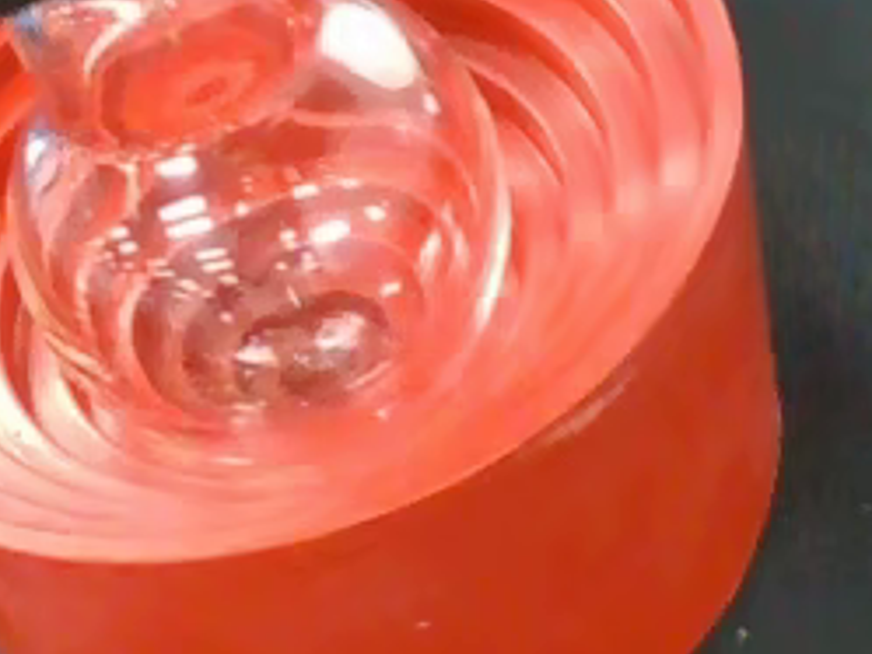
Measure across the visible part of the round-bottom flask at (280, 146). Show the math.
Actual size ≈ 4.8 cm
Endpoints: (64, 366), (410, 15)
Size in pixels = √((410 - 64)² + (366 - 15)²) = 493 px
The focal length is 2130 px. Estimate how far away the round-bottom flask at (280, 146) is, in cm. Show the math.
Distance from the camera = focal length · actual size / size in pixels = 2130 · 4.8 / 493 = 20.7 cm
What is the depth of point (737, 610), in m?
0.220
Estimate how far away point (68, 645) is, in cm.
19.8
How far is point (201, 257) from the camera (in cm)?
20.4
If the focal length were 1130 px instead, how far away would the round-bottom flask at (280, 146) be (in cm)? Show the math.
Distance from the camera = focal length · actual size / size in pixels = 1130 · 4.8 / 493 = 11.0 cm
